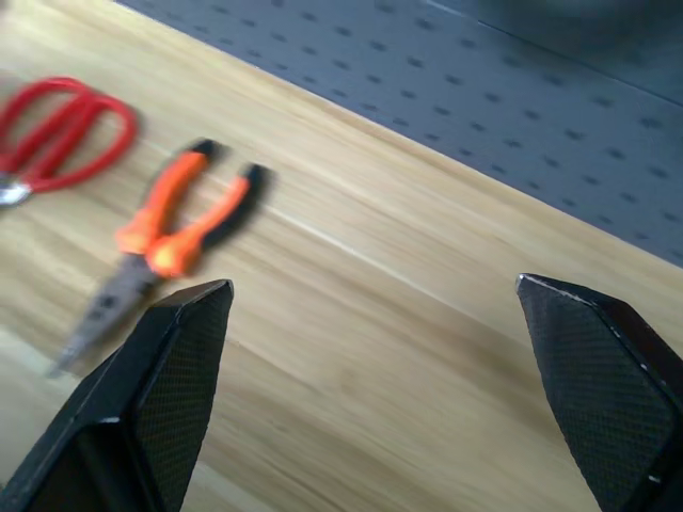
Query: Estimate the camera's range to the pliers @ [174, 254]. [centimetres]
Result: About 23.5 cm.
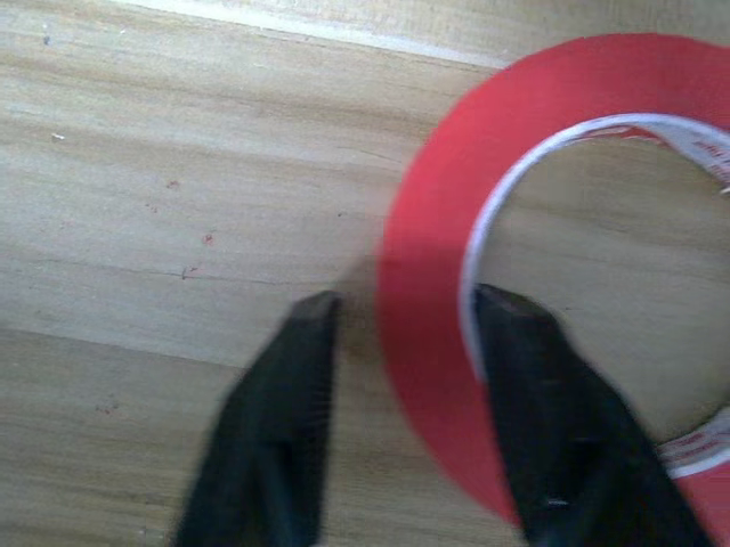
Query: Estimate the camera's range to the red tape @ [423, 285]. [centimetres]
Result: About 9.6 cm.
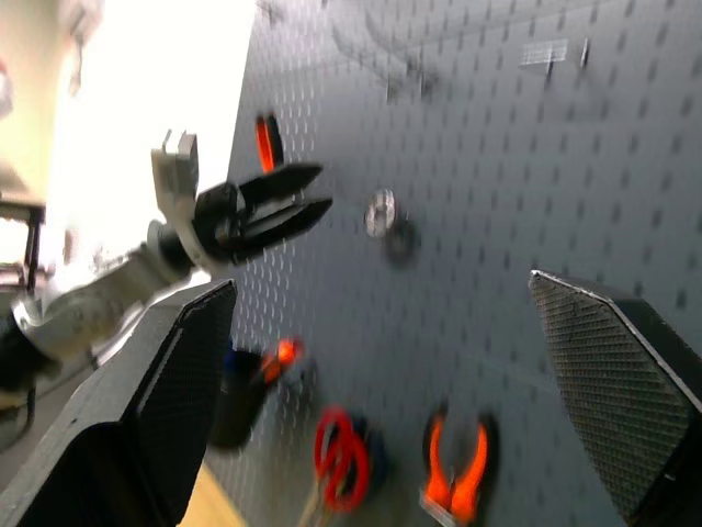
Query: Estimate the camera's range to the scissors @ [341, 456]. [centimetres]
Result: About 41.3 cm.
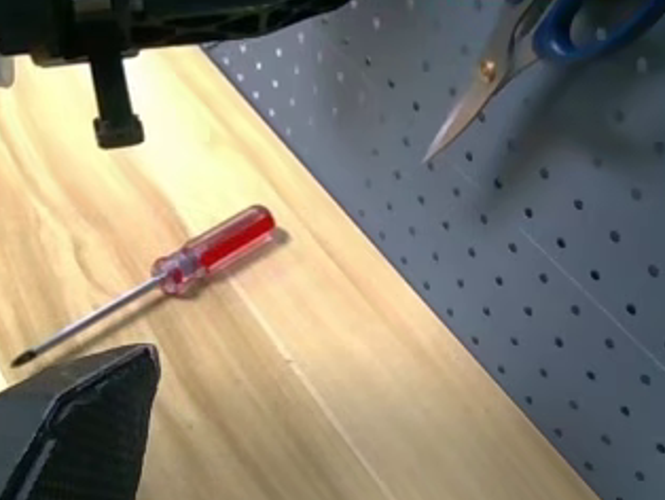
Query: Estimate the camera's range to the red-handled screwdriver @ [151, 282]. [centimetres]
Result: About 49.2 cm.
